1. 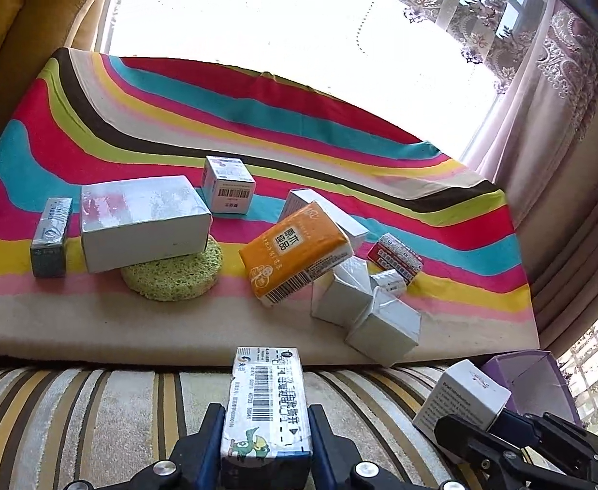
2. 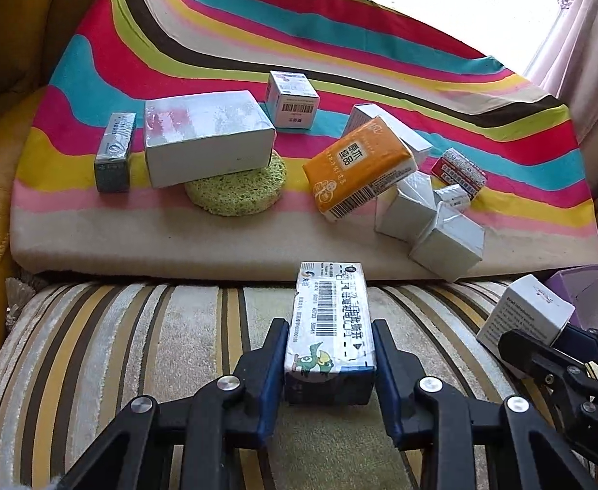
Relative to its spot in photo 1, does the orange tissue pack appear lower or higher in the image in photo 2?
higher
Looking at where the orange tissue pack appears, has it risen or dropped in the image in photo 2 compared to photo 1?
risen
